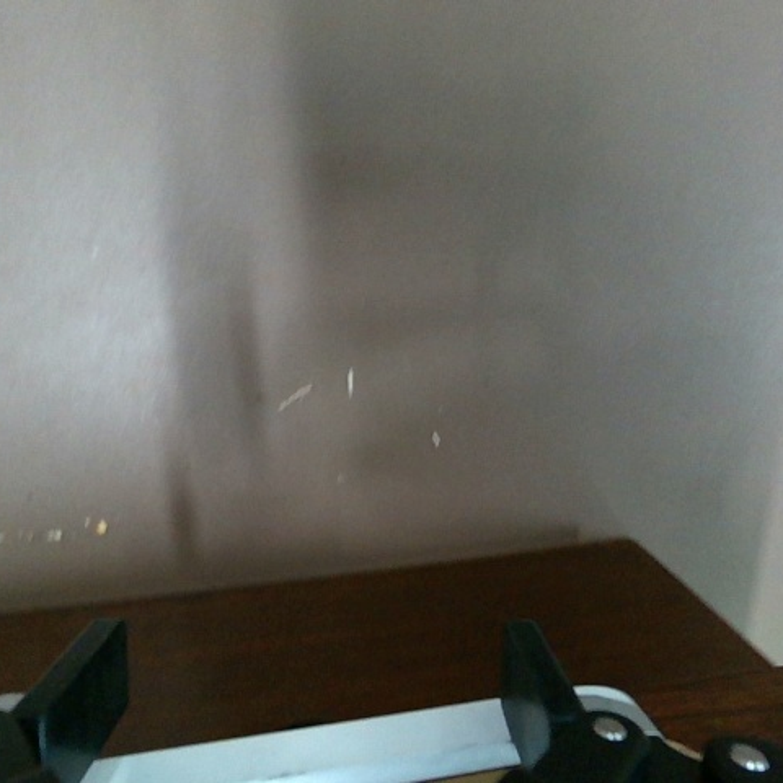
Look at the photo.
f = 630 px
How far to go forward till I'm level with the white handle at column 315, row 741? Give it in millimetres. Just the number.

8

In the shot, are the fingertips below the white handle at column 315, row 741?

no

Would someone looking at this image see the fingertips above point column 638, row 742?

yes

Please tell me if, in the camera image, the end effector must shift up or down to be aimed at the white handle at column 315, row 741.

down

